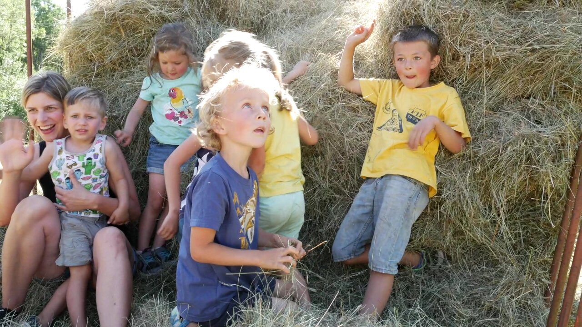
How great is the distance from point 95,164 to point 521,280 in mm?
2868

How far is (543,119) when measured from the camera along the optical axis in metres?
2.97

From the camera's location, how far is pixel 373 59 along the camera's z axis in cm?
360

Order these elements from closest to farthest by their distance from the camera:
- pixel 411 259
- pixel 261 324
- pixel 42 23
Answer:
1. pixel 261 324
2. pixel 411 259
3. pixel 42 23

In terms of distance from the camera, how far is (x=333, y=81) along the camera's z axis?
3492 mm

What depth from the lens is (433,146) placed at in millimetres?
3086

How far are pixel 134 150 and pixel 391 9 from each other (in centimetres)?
243

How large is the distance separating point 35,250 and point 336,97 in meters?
2.22

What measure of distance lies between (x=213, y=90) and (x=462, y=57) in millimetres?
1748

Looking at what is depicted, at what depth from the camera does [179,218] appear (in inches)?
118

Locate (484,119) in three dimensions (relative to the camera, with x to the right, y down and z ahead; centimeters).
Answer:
(126, -29, 308)

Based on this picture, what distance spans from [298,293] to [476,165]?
4.56 feet

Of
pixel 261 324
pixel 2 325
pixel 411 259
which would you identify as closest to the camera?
pixel 261 324

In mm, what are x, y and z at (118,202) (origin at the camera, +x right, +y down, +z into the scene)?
(-1145, 261, 3131)

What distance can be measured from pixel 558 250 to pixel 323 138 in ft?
5.45

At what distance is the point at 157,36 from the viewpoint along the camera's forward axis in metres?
3.76

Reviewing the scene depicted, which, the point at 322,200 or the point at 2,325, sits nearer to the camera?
the point at 2,325

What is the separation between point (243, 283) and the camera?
246 cm

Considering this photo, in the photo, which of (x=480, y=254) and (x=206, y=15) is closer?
(x=480, y=254)

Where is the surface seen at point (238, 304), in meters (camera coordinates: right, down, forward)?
(-0.27, 0.72, 2.43)

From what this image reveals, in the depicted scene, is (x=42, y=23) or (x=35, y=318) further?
(x=42, y=23)

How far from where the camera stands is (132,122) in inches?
149

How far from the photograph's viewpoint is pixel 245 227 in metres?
2.45
